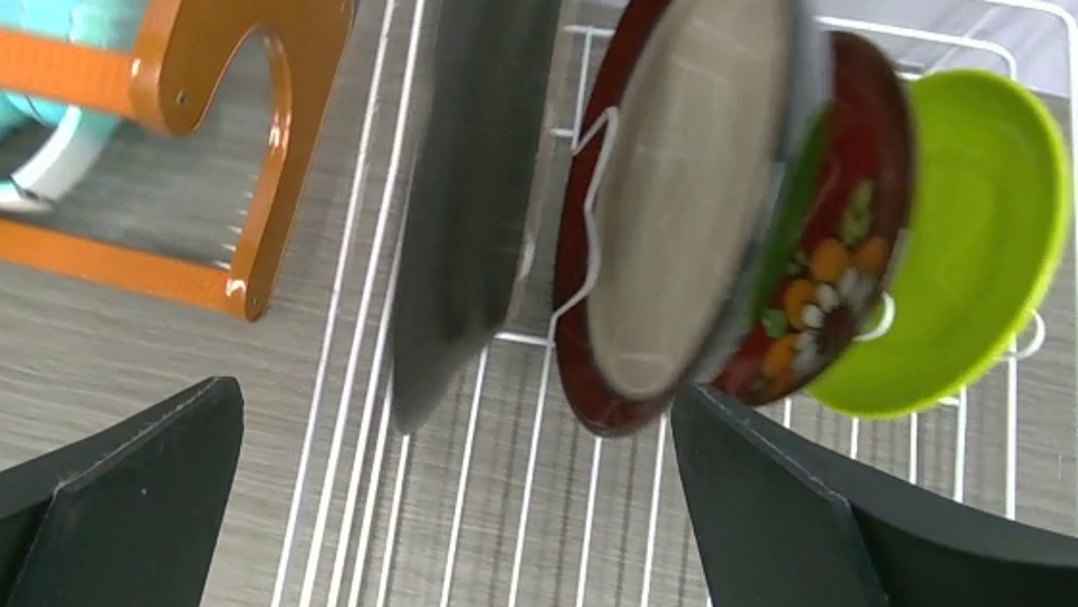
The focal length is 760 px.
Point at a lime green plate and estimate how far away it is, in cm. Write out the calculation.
Pixel: (986, 242)
Opposite edges: (905, 414), (1015, 82)
Span in the image = √((1015 - 905)² + (414 - 82)²) = 350 px
True span ≈ 13.7 cm
Distance = focal length · true span / span in the image = 760 · 13.7 / 350 = 29.7 cm
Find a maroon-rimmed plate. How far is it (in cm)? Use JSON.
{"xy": [713, 83], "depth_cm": 27.5}
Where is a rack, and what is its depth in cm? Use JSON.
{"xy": [490, 602], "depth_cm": 36.1}
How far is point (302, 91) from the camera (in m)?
0.366
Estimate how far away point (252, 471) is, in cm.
37.4
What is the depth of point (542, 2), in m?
0.216
